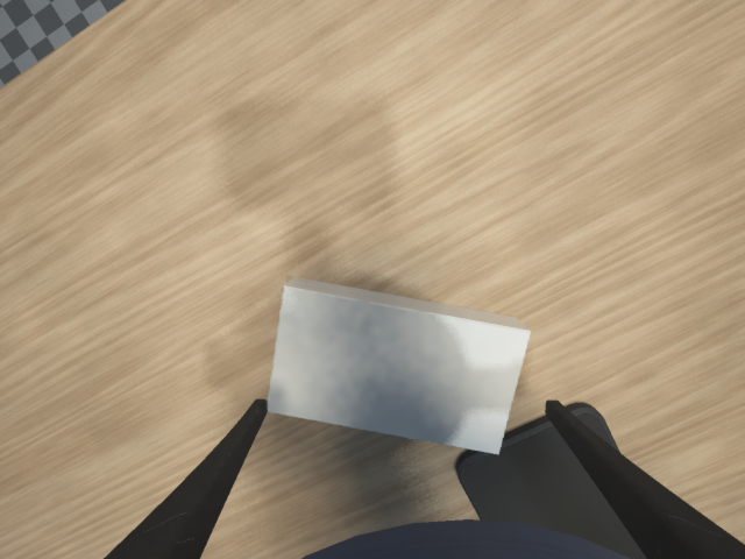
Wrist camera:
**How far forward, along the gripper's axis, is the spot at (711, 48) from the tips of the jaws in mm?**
I'd say 44 millimeters.

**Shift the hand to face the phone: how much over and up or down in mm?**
Shift 67 millimeters right and 57 millimeters down.

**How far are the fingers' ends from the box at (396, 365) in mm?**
Close to 25 millimeters.

